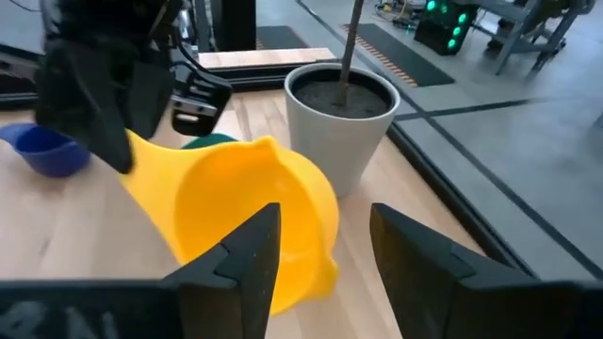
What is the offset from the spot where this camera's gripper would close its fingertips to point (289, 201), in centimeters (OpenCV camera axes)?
(-1.6, -0.3, 4.6)

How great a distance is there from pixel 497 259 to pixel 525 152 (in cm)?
209.7

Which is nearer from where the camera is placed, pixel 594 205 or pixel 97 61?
pixel 97 61

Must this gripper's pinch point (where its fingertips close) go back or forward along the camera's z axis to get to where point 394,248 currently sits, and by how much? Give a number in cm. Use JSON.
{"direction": "back", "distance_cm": 2.3}

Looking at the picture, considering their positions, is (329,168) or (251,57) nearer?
(329,168)

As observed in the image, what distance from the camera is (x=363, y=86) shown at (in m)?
0.384

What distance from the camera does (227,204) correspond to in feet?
0.521

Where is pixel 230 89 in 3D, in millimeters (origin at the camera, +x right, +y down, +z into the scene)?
(-60, -69, 260)

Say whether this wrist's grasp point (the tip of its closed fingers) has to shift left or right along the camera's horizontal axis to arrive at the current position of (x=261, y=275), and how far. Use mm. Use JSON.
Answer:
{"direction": "left", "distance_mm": 20}

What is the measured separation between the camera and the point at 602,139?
2.190 meters

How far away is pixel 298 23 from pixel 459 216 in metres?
3.323

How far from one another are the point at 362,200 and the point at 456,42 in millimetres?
3428

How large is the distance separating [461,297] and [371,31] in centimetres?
387.8

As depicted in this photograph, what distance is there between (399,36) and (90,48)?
3817mm

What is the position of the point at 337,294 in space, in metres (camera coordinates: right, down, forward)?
(0.036, 0.121, 0.298)

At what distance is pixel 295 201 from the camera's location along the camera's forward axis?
0.152m

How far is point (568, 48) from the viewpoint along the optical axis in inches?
142.41

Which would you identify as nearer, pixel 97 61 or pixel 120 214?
pixel 97 61

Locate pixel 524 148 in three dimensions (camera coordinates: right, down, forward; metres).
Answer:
(1.497, -0.150, 2.029)

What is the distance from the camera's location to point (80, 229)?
341 millimetres

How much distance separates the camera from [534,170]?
185.9 centimetres

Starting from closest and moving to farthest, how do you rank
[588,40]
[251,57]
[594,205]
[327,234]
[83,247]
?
[327,234]
[83,247]
[251,57]
[594,205]
[588,40]

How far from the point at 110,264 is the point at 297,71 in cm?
29.8

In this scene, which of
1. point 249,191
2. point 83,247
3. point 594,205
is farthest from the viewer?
point 594,205

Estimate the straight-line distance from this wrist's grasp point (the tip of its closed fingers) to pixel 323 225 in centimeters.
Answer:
2.2

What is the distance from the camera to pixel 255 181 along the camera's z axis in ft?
0.516

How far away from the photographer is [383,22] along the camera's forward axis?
3811 mm
